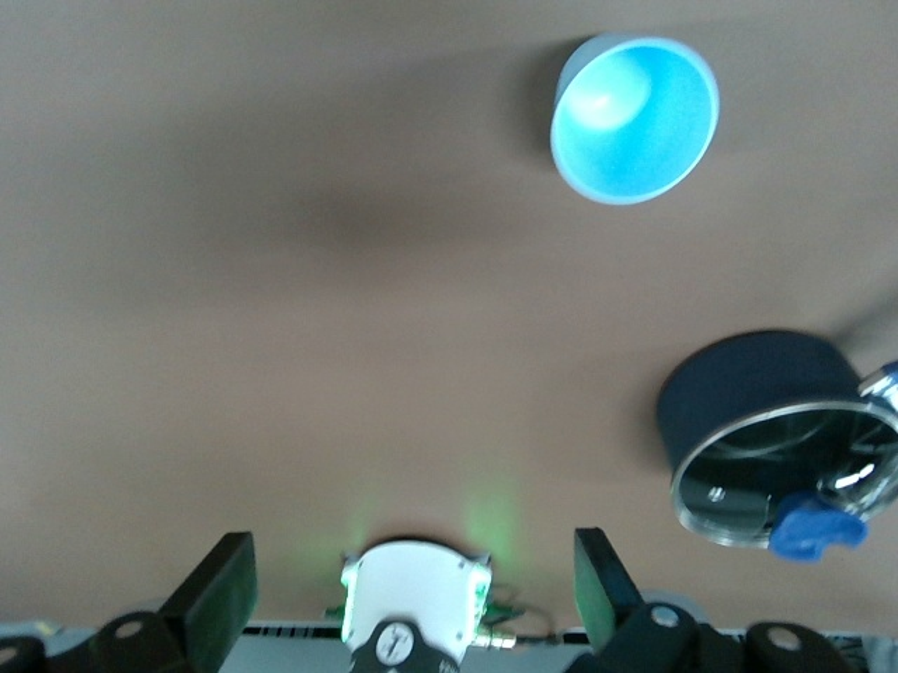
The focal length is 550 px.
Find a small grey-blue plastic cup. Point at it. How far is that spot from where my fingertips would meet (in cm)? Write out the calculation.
Where the fingertips would meet: at (416, 536), depth ≈ 16.4 cm
Small grey-blue plastic cup: at (637, 98), depth ≈ 31.8 cm
Forward = object depth − fingertip depth = 31.8 − 16.4 = 15.4 cm
Right of the fingertips ≈ 12.0 cm
Down from the fingertips ≈ -20.1 cm
Distance = √(forward² + right² + down²) = √(15.4² + 12.0² + (-20.1)²) = 28.0 cm
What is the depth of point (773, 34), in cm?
30.5
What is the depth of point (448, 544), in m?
0.658
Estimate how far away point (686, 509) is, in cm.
43.8
